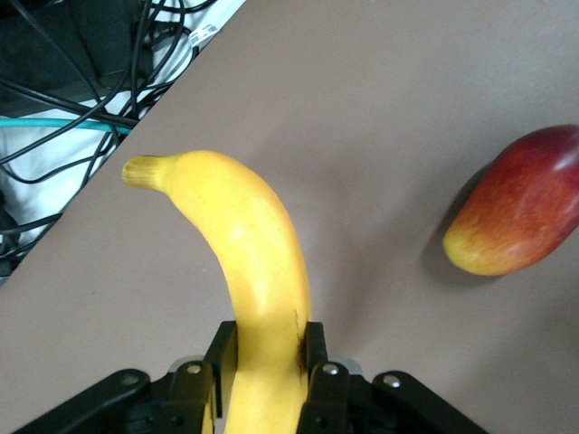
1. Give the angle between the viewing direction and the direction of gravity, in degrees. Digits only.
13
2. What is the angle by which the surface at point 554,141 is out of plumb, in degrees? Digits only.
54
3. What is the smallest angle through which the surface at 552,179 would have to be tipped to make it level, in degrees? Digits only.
1
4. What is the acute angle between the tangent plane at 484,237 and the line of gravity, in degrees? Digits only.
65
